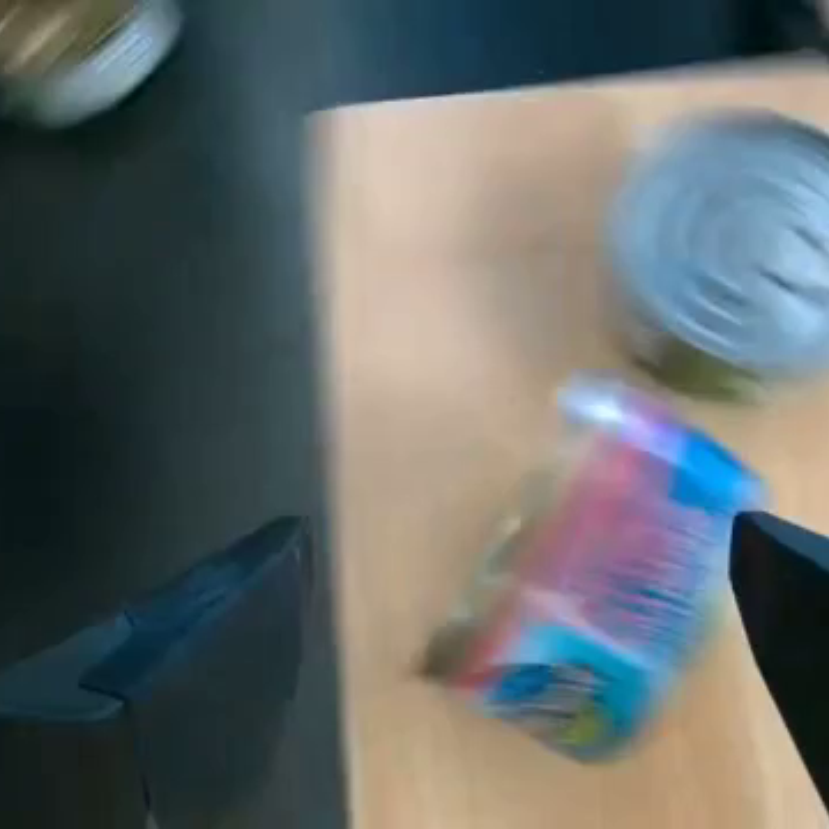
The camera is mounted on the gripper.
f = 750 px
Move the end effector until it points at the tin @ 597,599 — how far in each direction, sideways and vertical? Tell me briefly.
Just 0.6 inches to the right and 1.2 inches down.
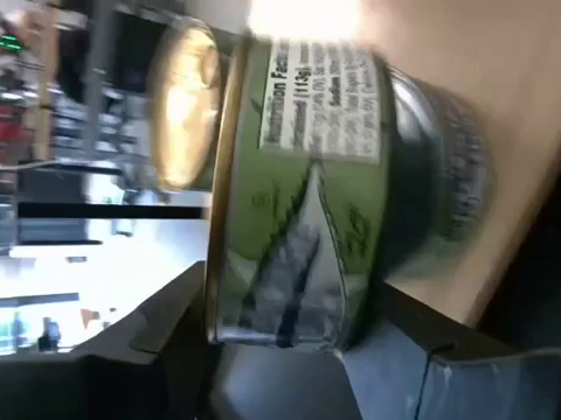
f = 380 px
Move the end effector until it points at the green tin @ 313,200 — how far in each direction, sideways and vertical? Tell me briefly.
Just 0.2 inches to the right and 1.3 inches up.
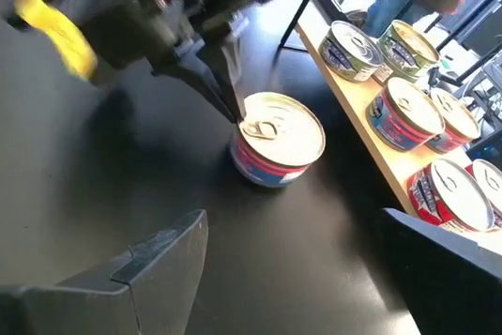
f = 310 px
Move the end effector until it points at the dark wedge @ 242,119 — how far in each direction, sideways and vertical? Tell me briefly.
Just 1.3 inches to the left and 0.1 inches up.
